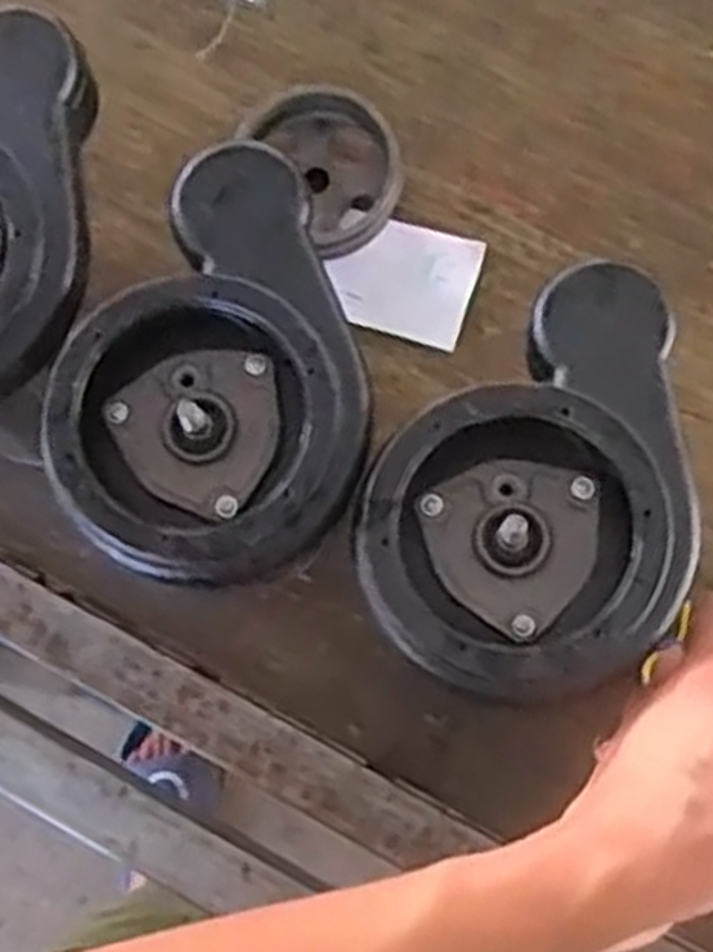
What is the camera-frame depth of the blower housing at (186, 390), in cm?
44.8
